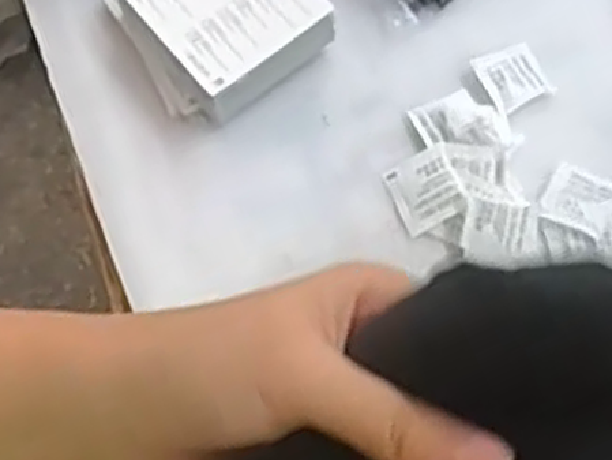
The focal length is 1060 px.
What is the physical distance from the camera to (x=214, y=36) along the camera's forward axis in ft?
2.008

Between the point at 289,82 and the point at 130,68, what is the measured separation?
0.100 metres

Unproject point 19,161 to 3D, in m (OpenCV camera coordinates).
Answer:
(-0.412, -0.098, 1.520)

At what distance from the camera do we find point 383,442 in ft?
0.846

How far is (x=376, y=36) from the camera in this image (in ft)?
2.125

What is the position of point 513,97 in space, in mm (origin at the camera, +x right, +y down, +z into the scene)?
(122, -78, 623)

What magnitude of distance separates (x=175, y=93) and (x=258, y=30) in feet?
0.223

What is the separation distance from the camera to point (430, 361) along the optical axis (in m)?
0.268

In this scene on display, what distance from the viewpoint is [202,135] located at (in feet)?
2.072

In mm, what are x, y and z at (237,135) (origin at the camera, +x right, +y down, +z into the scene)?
(-41, -56, 629)

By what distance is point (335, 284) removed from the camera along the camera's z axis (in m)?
0.297

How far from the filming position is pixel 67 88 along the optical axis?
0.637 m

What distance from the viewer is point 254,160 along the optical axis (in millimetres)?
622

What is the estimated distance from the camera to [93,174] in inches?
24.64
